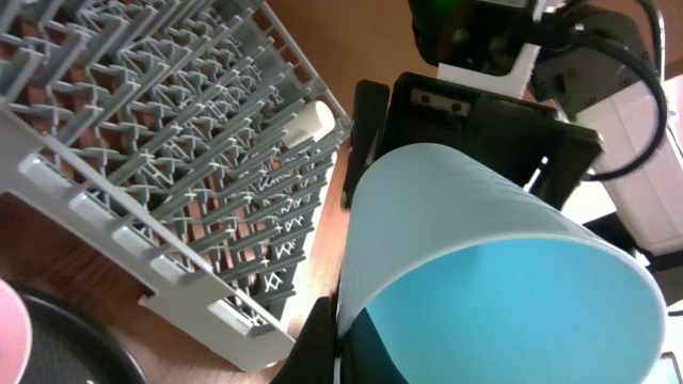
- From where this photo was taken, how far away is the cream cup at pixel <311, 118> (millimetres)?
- 600mm
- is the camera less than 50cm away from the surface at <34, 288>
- Yes
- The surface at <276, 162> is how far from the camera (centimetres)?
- 61.7cm
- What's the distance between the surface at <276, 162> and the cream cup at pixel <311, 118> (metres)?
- 0.098m
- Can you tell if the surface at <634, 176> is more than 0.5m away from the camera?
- No
